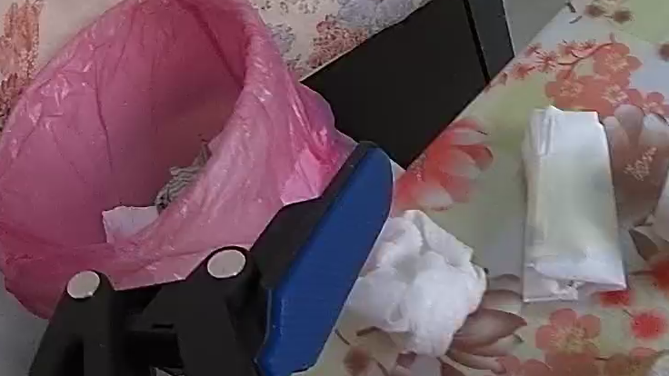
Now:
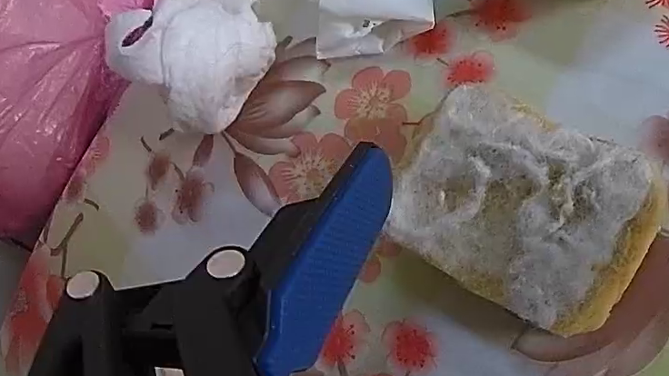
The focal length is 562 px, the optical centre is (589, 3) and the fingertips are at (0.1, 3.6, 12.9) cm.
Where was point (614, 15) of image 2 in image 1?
out of view
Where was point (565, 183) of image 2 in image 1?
out of view
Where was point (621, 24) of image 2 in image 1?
out of view
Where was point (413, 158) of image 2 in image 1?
out of view
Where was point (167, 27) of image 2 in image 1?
[408, 282]
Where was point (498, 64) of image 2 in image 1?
out of view
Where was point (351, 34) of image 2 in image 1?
[557, 290]
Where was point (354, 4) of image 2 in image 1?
[564, 271]
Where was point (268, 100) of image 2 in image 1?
[473, 323]
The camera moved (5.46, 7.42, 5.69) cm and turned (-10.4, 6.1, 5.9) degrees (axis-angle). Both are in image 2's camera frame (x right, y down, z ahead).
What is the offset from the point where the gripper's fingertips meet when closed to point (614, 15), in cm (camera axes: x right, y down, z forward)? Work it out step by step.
Match in image 1: out of view, so can't triangulate
Depth ≈ 19.5 cm
Right of the camera = (x − centre x) × depth / focal length = (614 − 589) × 19.5 / 562 = 0.9 cm
Down from the camera = (y − centre y) × depth / focal length = (15 − 3) × 19.5 / 562 = 0.4 cm
From the fingertips = (right, down, depth) − fingertips = (0.9, 0.4, 19.5) − (0.1, 3.6, 12.9) = (0.8, -3.2, 6.6) cm
If I closed now, would that point be between the fingertips? no
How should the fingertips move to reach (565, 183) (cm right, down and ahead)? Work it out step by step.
Match in image 1: out of view, so can't triangulate
Depth ≈ 12.8 cm
Right of the camera = (x − centre x) × depth / focal length = (565 − 589) × 12.8 / 562 = -0.5 cm
Down from the camera = (y − centre y) × depth / focal length = (183 − 3) × 12.8 / 562 = 4.1 cm
From the fingertips = (right, down, depth) − fingertips = (-0.5, 4.1, 12.8) − (0.1, 3.6, 12.9) = (-0.6, 0.5, -0.1) cm
If I closed now, would that point be between the fingertips? yes
